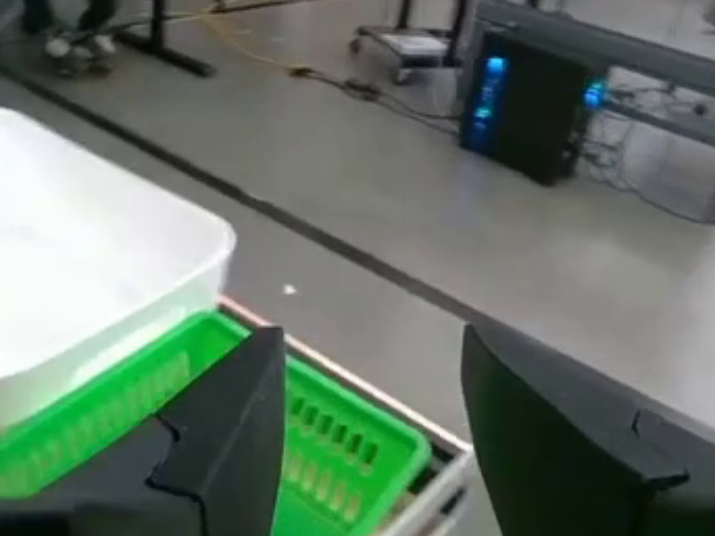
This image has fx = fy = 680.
From the viewpoint of this photo, the spot at pixel x=305, y=132 is 2.76 m away.
When the spot at pixel x=455, y=115 and the spot at pixel x=292, y=138 are compared by distance to the camera, the closer is the spot at pixel x=292, y=138.
The real-world distance between the spot at pixel x=288, y=78 and the spot at pixel x=138, y=32 is approximately 0.82 m.
The camera is separated from the spot at pixel x=399, y=188 by 2.48 m.
The straight-line distance between the spot at pixel x=455, y=115 and the spot at pixel x=292, y=138 is 0.88 m.
Of the spot at pixel x=597, y=426 and the spot at pixel x=288, y=78, the shallower in depth is the spot at pixel x=597, y=426.
